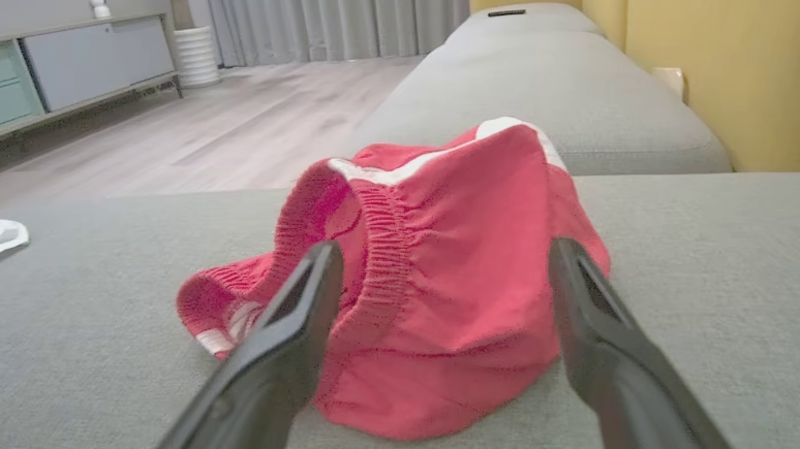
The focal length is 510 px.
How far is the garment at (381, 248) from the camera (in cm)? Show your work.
Actual size ≈ 14.6 cm
Edge pixels: (307, 170), (517, 394)
Apparent size = sqrt((517 - 307)^2 + (394 - 170)^2) = 307 px
Depth = focal length * actual size / apparent size = 510 * 14.6 / 307 = 24.3 cm
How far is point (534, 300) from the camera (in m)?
0.223
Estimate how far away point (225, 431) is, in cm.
6.7
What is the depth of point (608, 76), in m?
0.922
